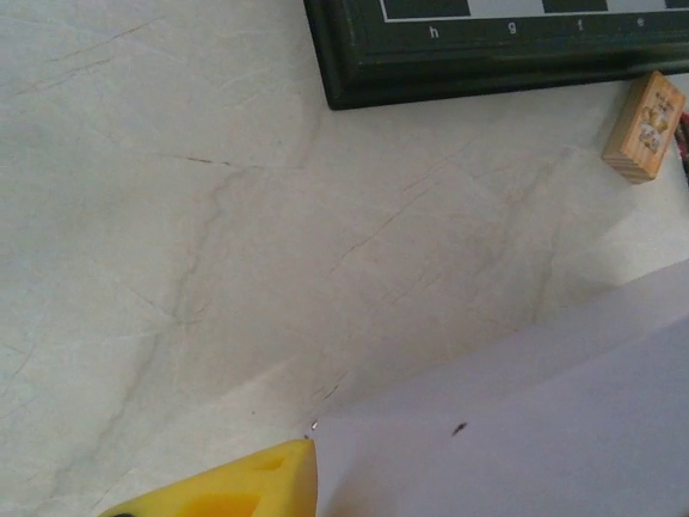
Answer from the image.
From the small wooden block at pixel (648,119) to the board at pixel (386,50) it is 7 in.
